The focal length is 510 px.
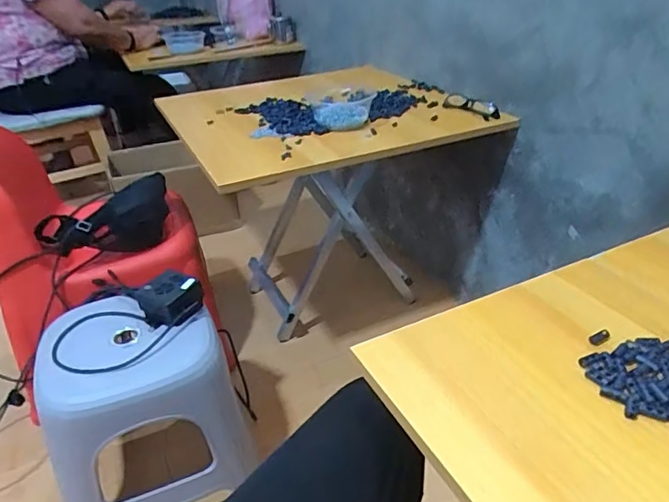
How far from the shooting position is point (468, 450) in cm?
36.4

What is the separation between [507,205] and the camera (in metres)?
1.086

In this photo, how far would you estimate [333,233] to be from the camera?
3.928ft

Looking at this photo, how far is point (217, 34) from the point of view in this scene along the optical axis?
1.904 m

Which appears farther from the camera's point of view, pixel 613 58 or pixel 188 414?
pixel 613 58

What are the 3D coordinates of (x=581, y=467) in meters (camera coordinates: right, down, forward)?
(0.167, 0.147, 0.346)

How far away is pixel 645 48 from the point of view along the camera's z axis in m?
0.767

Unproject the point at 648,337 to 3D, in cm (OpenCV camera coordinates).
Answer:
(27.3, 7.5, 44.4)

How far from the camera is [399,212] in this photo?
158.4 centimetres

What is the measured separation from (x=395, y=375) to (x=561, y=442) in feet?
0.425

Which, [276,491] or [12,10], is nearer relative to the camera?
[276,491]

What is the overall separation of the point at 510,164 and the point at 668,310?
647 millimetres

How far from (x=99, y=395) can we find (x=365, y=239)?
948mm

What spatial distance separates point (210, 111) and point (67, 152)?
117.5cm

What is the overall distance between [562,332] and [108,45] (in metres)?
1.844

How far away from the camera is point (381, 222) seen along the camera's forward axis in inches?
63.77

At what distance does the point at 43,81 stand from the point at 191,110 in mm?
769

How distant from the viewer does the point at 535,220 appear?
3.379 ft

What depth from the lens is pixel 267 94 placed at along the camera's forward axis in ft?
3.968

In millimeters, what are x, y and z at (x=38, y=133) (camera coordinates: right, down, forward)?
(-1043, -413, 1799)

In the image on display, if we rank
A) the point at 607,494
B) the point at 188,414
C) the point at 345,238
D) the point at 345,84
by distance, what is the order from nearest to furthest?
the point at 607,494, the point at 188,414, the point at 345,84, the point at 345,238

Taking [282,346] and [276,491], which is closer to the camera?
[276,491]

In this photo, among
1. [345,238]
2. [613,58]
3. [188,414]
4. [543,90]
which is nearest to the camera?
[188,414]
